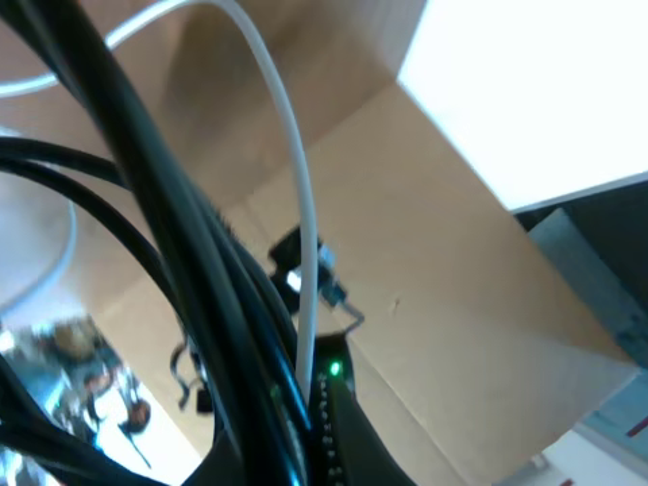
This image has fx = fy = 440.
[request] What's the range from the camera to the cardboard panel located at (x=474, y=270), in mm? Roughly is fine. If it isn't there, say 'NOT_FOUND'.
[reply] The camera is 911 mm from the cardboard panel located at (x=474, y=270).
